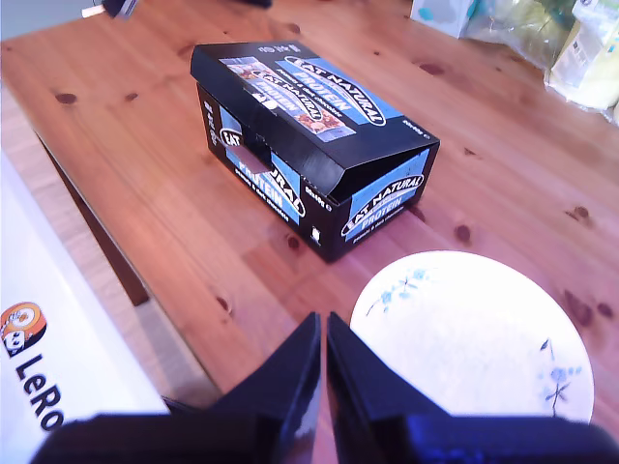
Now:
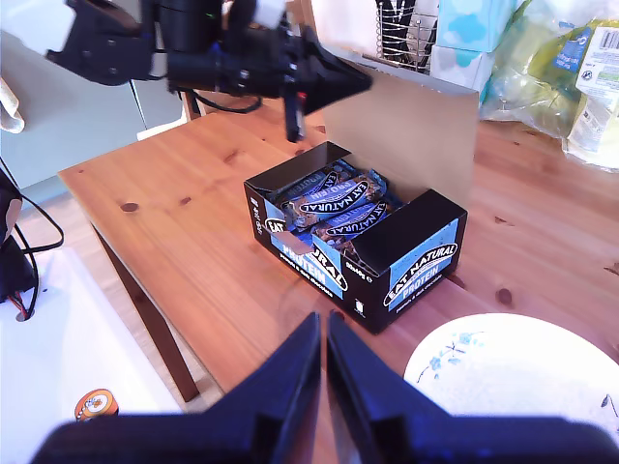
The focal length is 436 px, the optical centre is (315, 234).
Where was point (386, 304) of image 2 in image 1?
[343, 233]
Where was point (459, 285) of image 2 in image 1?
[420, 218]
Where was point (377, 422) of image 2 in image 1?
on the gripper
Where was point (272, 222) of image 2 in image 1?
[227, 133]
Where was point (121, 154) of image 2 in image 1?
[57, 33]
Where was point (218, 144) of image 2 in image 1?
[171, 33]
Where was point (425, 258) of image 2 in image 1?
[389, 189]
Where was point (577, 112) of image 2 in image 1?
[567, 41]
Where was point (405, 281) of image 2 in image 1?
[366, 212]
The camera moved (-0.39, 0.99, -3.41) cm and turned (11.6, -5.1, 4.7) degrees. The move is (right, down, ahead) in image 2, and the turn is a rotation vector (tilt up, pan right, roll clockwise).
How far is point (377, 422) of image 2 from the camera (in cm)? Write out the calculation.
Same point in image 1: it moves with the camera, so can't triangulate
Estimated depth ≈ 7.0 cm
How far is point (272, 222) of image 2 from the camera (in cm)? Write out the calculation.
Same point in image 1: (227, 133)
Lens distortion: small
Without the rotation = (227, 133) rotated by (-11.6, 5.1, -4.7) degrees = (264, 229)
Shift in x = 264 - 272 = -8 px, too small to triangulate
Estimated depth ≈ 52.5 cm
